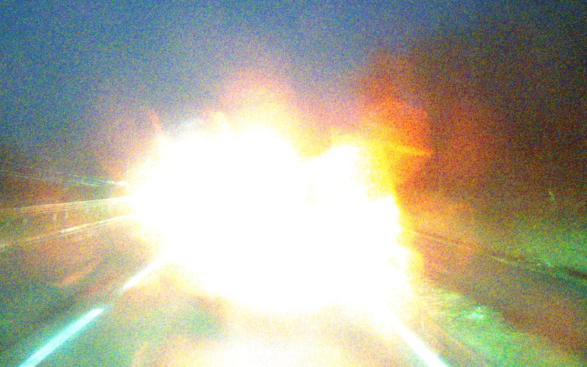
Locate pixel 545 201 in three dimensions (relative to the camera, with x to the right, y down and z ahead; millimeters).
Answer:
(7534, 508, 19918)

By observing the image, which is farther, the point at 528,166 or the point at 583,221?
the point at 528,166

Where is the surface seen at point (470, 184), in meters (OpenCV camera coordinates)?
(7.07, 0.03, 26.54)

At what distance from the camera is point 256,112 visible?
7158 millimetres

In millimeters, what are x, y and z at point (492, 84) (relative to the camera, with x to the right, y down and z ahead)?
(7206, -3423, 24153)

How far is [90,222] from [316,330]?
17.1 meters

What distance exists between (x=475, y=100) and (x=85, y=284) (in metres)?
21.3

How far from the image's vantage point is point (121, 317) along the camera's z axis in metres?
7.52

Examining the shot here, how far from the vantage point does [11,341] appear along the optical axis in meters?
6.34

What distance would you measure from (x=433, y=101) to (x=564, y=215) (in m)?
14.4

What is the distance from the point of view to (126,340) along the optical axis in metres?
6.57

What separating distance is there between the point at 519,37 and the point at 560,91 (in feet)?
9.28

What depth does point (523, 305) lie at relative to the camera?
8333mm

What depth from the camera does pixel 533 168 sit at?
21.1m

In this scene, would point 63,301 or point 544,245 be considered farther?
point 544,245

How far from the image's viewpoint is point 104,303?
8.21m

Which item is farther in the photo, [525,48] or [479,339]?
[525,48]

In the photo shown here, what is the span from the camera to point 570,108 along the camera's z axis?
17252 mm

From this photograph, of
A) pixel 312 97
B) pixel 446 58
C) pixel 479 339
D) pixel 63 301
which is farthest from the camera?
pixel 446 58

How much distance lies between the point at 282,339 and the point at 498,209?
1702cm

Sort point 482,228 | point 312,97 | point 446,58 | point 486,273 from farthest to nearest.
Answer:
point 446,58, point 482,228, point 486,273, point 312,97

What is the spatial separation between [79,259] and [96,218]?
10885 millimetres

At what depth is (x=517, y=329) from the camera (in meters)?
6.70
